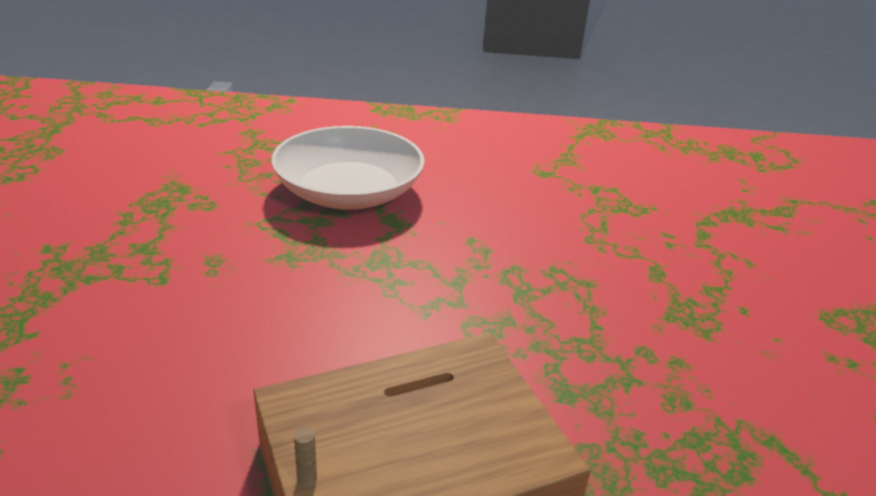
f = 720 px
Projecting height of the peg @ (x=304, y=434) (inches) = 1.1
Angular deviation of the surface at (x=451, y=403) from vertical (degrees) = 90
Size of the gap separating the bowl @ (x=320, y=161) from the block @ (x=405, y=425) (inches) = 7.0
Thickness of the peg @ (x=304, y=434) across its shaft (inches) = 0.3
